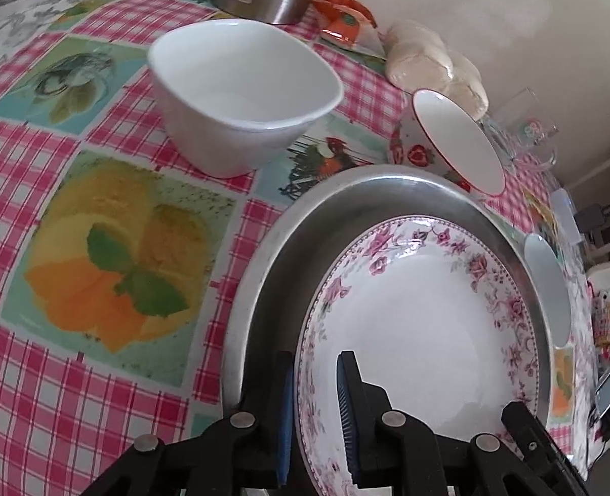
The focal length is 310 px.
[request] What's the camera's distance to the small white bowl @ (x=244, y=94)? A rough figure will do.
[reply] 9 inches.
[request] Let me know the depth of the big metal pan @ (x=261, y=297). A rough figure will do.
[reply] 4 inches.
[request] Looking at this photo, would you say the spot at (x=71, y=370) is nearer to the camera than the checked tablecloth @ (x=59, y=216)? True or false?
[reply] True.
